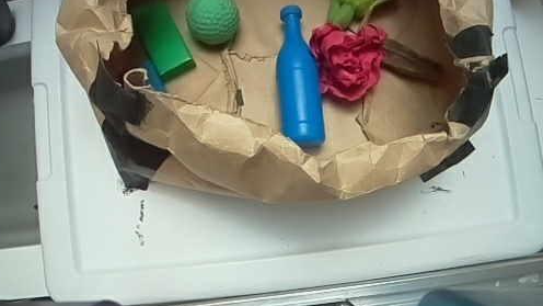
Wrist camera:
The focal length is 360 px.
If I nudge the bumpy green ball closer to the smooth blue plastic bottle at column 299, row 78, which way does it travel in the photo, right or left?

right

With y pointing up, when moving the mouse from the bumpy green ball to the smooth blue plastic bottle at column 299, row 78, is the vertical offset negative or positive?

negative

Would sliding the bumpy green ball a little rightward in the image bring it nearer to the crumpled deep red paper wad?

yes

To help someone find the smooth blue plastic bottle at column 299, row 78, should I tell them to look right of the flat green block at column 162, row 36 in the image?

yes

